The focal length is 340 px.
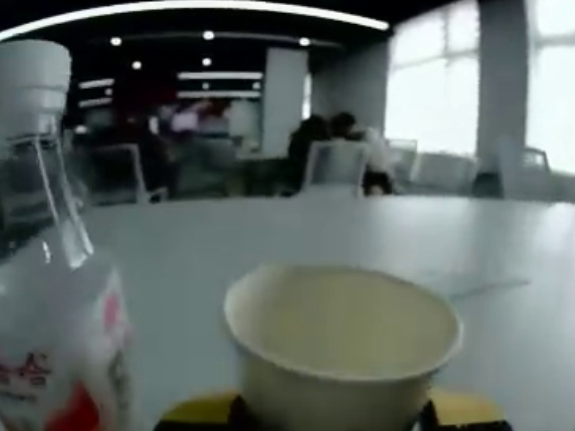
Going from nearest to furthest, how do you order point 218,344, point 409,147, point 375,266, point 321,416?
point 321,416, point 218,344, point 375,266, point 409,147

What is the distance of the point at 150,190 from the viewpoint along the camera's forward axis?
2.144 meters

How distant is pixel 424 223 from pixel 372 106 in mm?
4344

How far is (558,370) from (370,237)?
36.4cm

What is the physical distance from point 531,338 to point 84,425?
308mm

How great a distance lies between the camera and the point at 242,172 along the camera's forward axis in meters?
2.793

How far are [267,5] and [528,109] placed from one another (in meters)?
2.909

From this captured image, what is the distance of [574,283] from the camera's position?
0.323 meters

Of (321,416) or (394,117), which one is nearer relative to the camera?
(321,416)

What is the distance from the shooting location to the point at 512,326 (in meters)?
0.241

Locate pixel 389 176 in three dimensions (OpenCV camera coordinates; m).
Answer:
(0.784, -0.318, 2.518)

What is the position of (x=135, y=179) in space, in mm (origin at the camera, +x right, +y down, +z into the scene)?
(-968, -246, 1968)

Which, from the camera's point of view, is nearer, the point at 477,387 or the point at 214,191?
the point at 477,387

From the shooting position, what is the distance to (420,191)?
2367 millimetres

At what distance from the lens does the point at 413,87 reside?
3.654 meters

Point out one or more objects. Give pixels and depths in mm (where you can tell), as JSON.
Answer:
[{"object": "paper cup", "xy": [340, 379]}, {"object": "bottle", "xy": [48, 308], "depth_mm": 64}]

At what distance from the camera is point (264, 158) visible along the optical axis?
280.4 centimetres

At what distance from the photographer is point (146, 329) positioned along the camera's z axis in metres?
0.248
